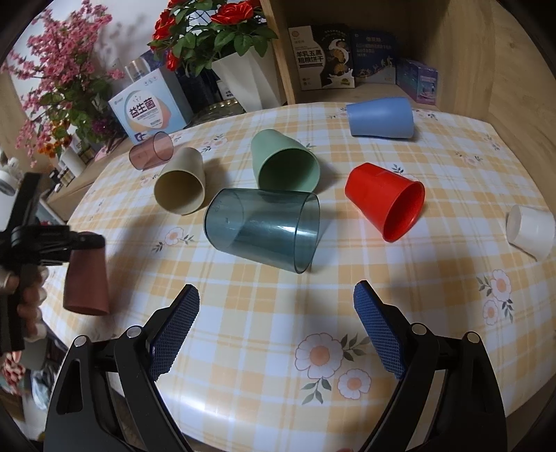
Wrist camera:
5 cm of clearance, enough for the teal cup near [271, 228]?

nope

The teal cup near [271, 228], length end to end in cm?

around 10.8 cm

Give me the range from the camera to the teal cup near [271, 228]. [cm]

around 16.7 cm

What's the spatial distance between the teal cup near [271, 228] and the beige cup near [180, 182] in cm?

around 20.2 cm

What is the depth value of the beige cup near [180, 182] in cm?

around 29.6 cm

